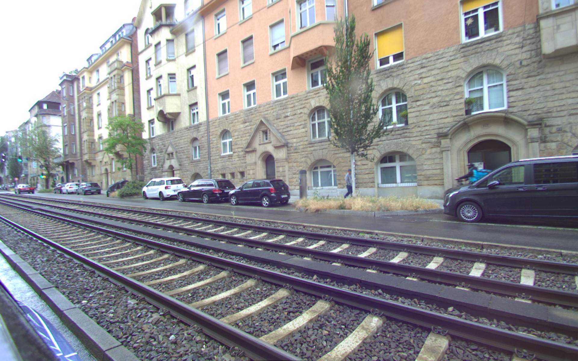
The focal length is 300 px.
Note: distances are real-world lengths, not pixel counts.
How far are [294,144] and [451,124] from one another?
9302 mm

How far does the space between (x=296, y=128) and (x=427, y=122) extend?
8.15 meters

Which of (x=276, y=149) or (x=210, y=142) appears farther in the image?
(x=210, y=142)

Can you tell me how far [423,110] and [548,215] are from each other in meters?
7.78

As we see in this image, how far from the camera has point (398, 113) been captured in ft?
53.2

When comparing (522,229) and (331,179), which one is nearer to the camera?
(522,229)

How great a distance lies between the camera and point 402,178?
629 inches

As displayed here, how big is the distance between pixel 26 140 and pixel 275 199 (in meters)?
51.5

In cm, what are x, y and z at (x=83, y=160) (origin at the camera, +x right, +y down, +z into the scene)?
(-3090, -289, 4612)

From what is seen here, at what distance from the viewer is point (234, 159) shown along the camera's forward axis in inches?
948

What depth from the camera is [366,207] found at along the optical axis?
38.3 feet

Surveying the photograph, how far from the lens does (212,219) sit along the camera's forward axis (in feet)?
37.3

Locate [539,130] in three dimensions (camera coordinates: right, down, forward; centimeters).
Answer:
(989, -185, 1167)

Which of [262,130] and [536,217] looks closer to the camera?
[536,217]

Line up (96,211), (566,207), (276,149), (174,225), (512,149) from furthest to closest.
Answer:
(276,149) > (96,211) > (512,149) > (174,225) > (566,207)

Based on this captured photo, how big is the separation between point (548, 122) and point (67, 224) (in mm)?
18816

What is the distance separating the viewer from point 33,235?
861 cm

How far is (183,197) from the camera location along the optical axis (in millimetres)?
20153

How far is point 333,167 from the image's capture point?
18712 millimetres

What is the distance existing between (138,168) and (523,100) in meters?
37.7

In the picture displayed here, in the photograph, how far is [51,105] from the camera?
6927 cm

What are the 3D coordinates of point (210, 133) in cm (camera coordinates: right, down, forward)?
(-645, -392, 2614)

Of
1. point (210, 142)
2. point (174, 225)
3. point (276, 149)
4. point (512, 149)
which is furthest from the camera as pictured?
point (210, 142)
